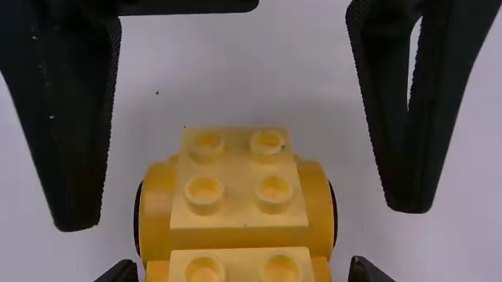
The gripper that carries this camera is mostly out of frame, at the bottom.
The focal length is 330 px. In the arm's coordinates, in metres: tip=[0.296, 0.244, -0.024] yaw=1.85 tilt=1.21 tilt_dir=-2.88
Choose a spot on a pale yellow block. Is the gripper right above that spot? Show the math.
Pale yellow block: at (239, 223)
Where the gripper would land: (241, 277)
Offset right in the picture ≈ -0.001 m
Offset up in the picture ≈ 0.003 m
Picture right, in the arm's axes = (cos(yaw), sin(yaw)) = (cos(1.85), sin(1.85)) = (-0.276, 0.961)
Picture up, in the arm's axes = (-sin(yaw), cos(yaw)) = (-0.961, -0.276)
Move = offset right × picture right + offset up × picture up = -0.001 × (-0.276, 0.961) + 0.003 × (-0.961, -0.276) = (-0.003, -0.002) m
Goal = tip + move = (0.296, 0.244) + (-0.003, -0.002) = (0.293, 0.242) m
Length of the move = √((-0.003)² + (-0.002)²) = 0.004 m
Lined up (within 0.02 m)? 0.004 < 0.02, so yes
